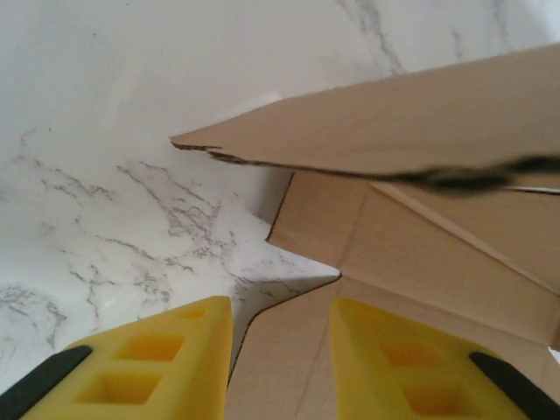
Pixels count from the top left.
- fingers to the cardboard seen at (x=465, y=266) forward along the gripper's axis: 4 in
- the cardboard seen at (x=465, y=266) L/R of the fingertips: right
